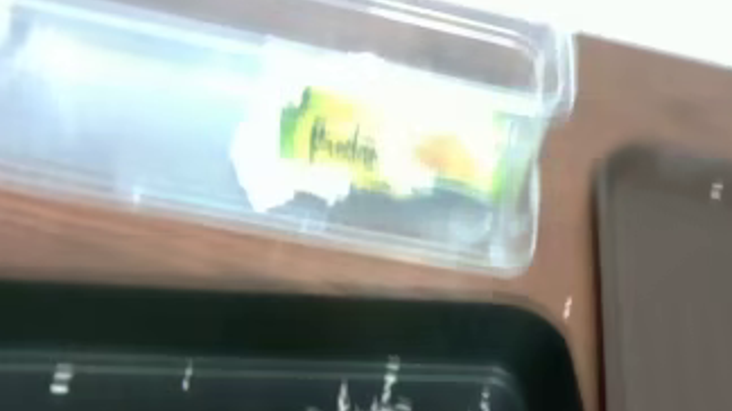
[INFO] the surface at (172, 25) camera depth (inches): 13.3
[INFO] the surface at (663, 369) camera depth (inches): 13.5
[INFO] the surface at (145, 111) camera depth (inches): 15.7
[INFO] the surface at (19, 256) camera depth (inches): 14.6
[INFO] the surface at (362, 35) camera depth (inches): 17.9
